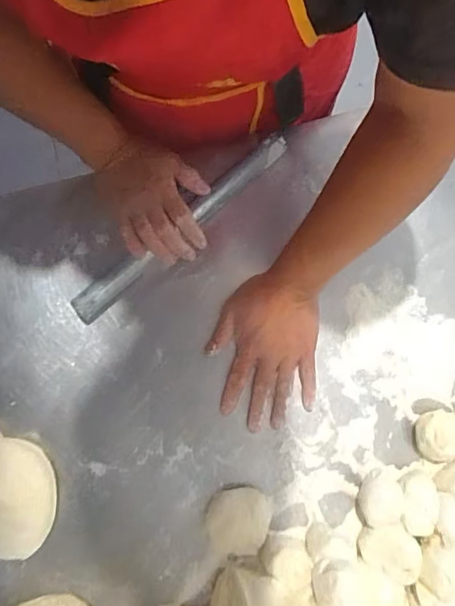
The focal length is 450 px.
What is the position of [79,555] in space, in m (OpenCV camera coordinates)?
(-0.149, 0.253, 0.471)

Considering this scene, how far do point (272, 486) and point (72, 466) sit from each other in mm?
206

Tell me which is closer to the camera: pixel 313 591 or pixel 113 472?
pixel 313 591

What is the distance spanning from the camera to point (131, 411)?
490 millimetres

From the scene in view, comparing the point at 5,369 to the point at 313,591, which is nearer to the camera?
the point at 313,591

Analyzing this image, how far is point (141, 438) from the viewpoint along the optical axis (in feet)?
1.594

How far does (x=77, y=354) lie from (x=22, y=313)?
0.247ft

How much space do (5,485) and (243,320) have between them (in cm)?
29.2

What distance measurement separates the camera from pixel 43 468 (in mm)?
473

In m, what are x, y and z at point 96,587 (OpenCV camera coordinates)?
(-0.131, 0.282, 0.468)

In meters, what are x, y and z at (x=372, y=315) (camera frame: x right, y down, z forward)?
(0.159, 0.013, 0.503)

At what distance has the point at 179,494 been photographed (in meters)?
0.478

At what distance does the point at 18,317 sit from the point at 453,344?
1.567 feet

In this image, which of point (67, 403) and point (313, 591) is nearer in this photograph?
point (313, 591)

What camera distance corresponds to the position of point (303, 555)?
0.449 meters

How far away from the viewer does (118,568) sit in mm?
471

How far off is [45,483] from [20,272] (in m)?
0.224

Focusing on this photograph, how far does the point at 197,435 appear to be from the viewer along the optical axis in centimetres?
49.1

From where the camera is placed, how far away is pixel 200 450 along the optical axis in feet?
1.598

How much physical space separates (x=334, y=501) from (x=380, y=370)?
142mm

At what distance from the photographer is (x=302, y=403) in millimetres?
494
